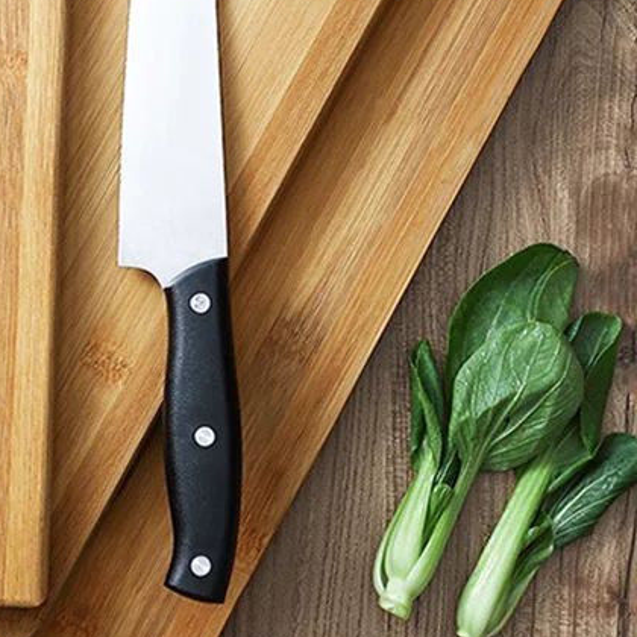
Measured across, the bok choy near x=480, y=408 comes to 6.5 cm.
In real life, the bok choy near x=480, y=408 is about 16.4 cm long.
